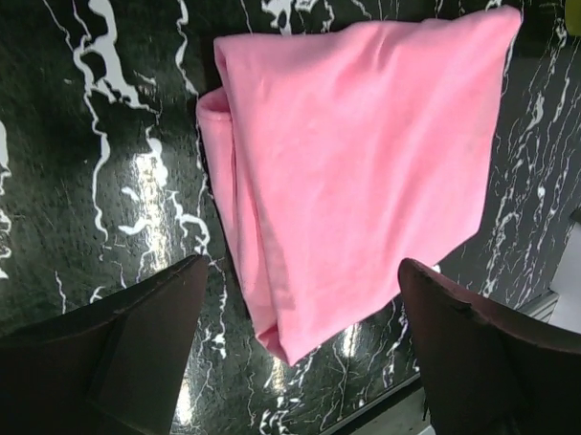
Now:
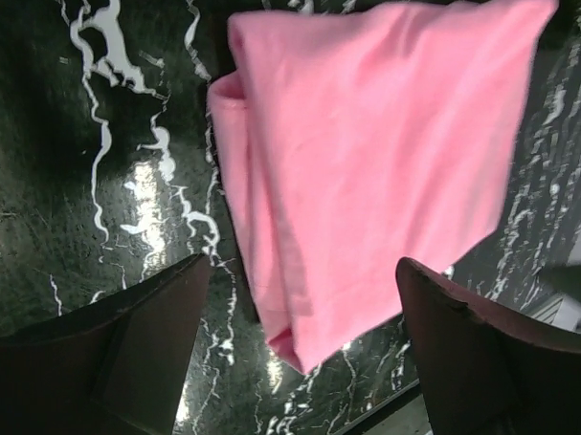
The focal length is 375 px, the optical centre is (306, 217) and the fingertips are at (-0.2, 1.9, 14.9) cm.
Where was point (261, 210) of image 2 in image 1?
[246, 212]
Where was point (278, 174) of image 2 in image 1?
[260, 179]
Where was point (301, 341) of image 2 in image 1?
[285, 334]
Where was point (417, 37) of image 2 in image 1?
[390, 53]
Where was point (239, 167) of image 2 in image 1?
[226, 174]
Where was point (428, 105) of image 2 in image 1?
[403, 115]
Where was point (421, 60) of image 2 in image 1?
[395, 74]
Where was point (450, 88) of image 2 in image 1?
[424, 98]
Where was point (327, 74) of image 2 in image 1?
[305, 88]
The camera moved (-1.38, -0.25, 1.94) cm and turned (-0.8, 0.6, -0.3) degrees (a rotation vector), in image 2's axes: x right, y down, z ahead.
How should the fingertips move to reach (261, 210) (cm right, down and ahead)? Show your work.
In image 1: (246, 212)
Lens distortion: small
With the camera's turn undone = (246, 212) rotated by (0.8, -0.6, 0.3) degrees = (242, 206)
Shift in x = 242 − 261 = -19 px
Pixels from centre = 242 − 306 = -64 px
Depth = (focal length × move right − pixels from centre × move ahead) ÷ shift = (375 × (-1.38) − (-64) × 1.94) ÷ (-19) = (-517.5 − (-124.16)) ÷ (-19) = -393.34 ÷ (-19) = 20.7 cm
Right of the camera = (x − centre x) × depth ÷ focal length = (261 − 306) × 20.7 ÷ 375 = -2.5 cm
Down from the camera = (y − centre y) × depth ÷ focal length = (210 − 217) × 20.7 ÷ 375 = -0.4 cm
From the fingertips = (right, down, depth) − fingertips = (-2.5, -0.4, 20.7) − (-0.2, 1.9, 14.9) = (-2.3, -2.3, 5.8) cm
If I closed now, would that point be between the fingertips? no
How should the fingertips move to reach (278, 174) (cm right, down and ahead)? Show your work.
In image 1: (260, 179)
Lens distortion: small
With the camera's turn undone = (260, 179) rotated by (0.8, -0.6, 0.3) degrees = (256, 173)
Shift in x = 256 − 278 = -22 px
Pixels from centre = 256 − 306 = -50 px
Depth = (focal length × move right − pixels from centre × move ahead) ÷ shift = (375 × (-1.38) − (-50) × 1.94) ÷ (-22) = (-517.5 − (-97)) ÷ (-22) = -420.5 ÷ (-22) = 19.1 cm
Right of the camera = (x − centre x) × depth ÷ focal length = (278 − 306) × 19.1 ÷ 375 = -1.4 cm
Down from the camera = (y − centre y) × depth ÷ focal length = (174 − 217) × 19.1 ÷ 375 = -2.2 cm
From the fingertips = (right, down, depth) − fingertips = (-1.4, -2.2, 19.1) − (-0.2, 1.9, 14.9) = (-1.2, -4.1, 4.2) cm
If I closed now, would that point be between the fingertips? no
